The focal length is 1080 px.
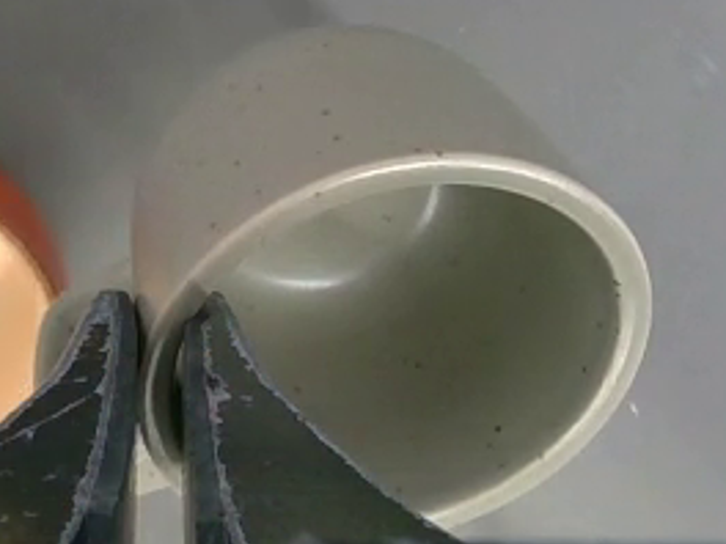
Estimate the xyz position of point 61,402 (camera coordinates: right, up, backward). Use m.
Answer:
(-0.028, -0.012, -0.100)

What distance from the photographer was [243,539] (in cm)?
7.1

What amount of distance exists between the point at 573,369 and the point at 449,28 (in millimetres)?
91

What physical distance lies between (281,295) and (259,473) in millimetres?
97

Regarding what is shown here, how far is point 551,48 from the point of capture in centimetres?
22.7

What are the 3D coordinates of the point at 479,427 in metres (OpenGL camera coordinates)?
(0.016, -0.022, -0.164)

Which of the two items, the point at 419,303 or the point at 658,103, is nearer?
the point at 419,303

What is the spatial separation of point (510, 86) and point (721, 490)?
0.112 meters

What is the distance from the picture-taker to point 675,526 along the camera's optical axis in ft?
0.902

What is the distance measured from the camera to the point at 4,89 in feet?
0.701

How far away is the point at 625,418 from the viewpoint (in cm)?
26.2

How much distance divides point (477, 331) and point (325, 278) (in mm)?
28

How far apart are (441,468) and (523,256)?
0.034 meters

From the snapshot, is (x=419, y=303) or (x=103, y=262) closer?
(x=419, y=303)

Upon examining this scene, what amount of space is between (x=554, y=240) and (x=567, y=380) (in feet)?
0.065

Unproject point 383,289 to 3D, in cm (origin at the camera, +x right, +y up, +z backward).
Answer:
(0.3, -0.3, -18.4)

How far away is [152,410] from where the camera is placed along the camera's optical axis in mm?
99

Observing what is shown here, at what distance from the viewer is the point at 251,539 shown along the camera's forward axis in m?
0.071

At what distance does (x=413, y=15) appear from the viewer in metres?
0.220

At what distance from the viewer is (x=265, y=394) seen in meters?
0.106
